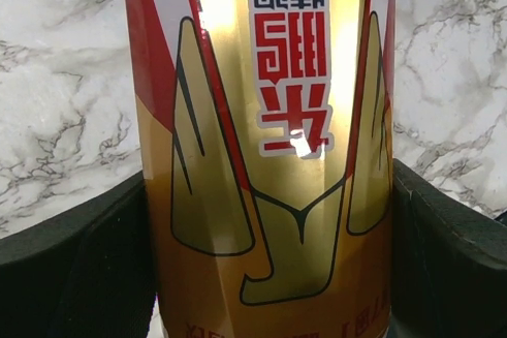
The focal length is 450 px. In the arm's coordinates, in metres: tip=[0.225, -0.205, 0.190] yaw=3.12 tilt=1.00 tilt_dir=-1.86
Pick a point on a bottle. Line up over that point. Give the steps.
Bottle: at (262, 40)
Where the gripper would land: (276, 166)
Error right in the picture ≈ -0.025 m
Error up in the picture ≈ 0.028 m
Picture right, in the arm's axes = (cos(yaw), sin(yaw)) = (cos(3.12), sin(3.12)) = (-1.000, 0.022)
Picture up, in the arm's axes = (-sin(yaw), cos(yaw)) = (-0.022, -1.000)
Move = error right × picture right + error up × picture up = -0.025 × (-1.000, 0.022) + 0.028 × (-0.022, -1.000) = (0.024, -0.029) m
Target = tip + move = (0.225, -0.205) + (0.024, -0.029) = (0.249, -0.234) m
Distance to move = √(0.024² + (-0.029)²) = 0.038 m
Already lined up (within 0.02 m)? 0.038 ≥ 0.02, so no
